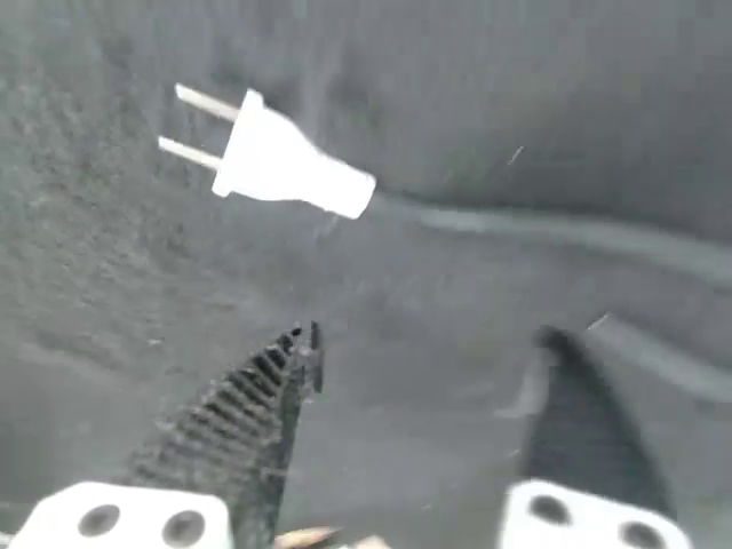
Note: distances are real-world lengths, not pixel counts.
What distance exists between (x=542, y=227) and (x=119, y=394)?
16.7 centimetres

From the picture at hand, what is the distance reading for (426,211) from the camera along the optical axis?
0.14 m

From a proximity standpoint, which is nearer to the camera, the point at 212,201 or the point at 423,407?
the point at 212,201

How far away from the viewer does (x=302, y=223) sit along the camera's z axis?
14.8 centimetres

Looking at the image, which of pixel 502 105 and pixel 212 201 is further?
pixel 212 201

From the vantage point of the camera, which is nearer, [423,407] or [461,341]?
[461,341]

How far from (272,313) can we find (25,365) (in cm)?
10.4

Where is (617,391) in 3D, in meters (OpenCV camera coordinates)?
(0.088, 0.042, 0.178)

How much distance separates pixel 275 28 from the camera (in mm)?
118

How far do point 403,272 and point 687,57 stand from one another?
8.6 cm

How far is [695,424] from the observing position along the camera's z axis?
185mm

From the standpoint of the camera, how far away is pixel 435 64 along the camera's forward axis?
0.392 ft

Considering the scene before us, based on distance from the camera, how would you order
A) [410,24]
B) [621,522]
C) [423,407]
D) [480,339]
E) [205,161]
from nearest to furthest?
[621,522]
[410,24]
[205,161]
[480,339]
[423,407]

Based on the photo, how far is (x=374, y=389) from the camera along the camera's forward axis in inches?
7.41

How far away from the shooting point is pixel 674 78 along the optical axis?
117mm

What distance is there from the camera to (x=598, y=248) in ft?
0.47

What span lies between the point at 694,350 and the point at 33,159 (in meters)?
0.20

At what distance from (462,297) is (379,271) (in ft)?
0.09

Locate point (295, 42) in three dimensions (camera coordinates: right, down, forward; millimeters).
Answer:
(-15, -51, 119)

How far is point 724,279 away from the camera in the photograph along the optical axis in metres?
0.15

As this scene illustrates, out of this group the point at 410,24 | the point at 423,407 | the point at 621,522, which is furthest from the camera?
the point at 423,407

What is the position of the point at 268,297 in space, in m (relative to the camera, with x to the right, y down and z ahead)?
(-0.029, 0.010, 0.166)

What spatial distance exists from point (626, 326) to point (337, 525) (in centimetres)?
16.7
